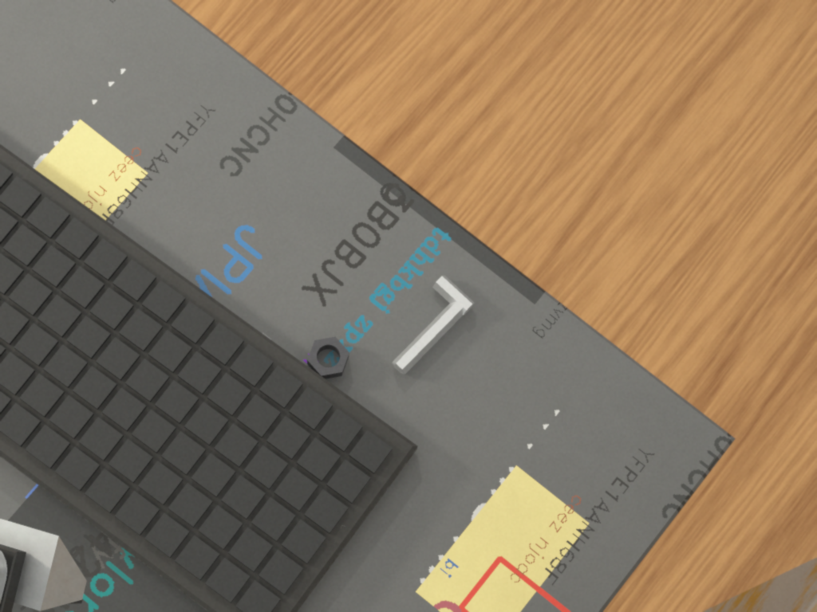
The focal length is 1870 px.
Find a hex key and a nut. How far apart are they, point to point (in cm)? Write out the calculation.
Hex key: pixel (436, 326), depth ≈ 98.0 cm
Nut: pixel (334, 347), depth ≈ 97.3 cm
Difference across the image ≈ 5.4 cm
Depth difference = 98.0 - 97.3 = 0.7 cm
Distance = √(difference across the image² + depth difference²) = √(5.4² + 0.7²) = 5.4 cm
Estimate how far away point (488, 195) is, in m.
2.005
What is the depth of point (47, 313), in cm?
96.1
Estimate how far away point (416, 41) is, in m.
2.047
